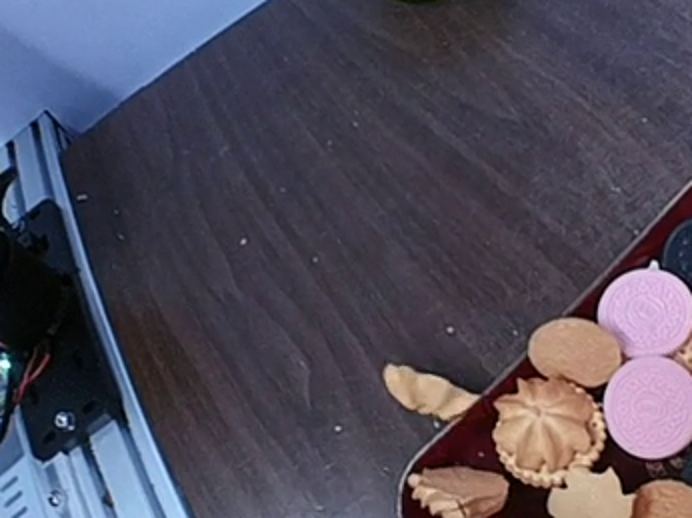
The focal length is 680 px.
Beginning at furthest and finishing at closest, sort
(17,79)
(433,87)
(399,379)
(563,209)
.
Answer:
(17,79), (433,87), (563,209), (399,379)

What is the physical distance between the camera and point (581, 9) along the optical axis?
40.5 centimetres

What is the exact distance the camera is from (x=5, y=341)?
0.394 m

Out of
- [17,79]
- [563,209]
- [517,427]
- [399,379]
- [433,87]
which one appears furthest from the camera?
[17,79]

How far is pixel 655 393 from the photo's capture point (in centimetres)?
25.9

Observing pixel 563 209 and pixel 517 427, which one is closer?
pixel 517 427

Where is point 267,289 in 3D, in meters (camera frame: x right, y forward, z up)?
(-0.045, 0.387, -0.017)

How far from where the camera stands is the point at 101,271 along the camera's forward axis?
445 millimetres

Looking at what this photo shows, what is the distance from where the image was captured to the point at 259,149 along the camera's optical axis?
0.444m

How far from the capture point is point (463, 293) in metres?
0.340

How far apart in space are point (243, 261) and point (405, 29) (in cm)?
19.6

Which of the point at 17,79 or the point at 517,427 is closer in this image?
the point at 517,427

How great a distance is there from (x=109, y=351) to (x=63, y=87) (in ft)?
0.918

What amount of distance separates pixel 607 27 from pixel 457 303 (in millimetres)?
208

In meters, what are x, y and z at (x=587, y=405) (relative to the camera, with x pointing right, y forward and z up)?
(0.101, 0.272, -0.063)

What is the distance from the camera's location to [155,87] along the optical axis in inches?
20.74

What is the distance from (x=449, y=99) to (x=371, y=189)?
76 mm

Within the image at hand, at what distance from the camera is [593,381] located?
0.920 feet

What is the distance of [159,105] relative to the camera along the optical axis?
20.11 inches

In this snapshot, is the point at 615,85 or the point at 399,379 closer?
the point at 399,379

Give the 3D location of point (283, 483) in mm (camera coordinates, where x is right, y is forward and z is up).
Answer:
(-33, 326, -111)

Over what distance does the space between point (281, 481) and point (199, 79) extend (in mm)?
318

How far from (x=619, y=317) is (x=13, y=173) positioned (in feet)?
1.589
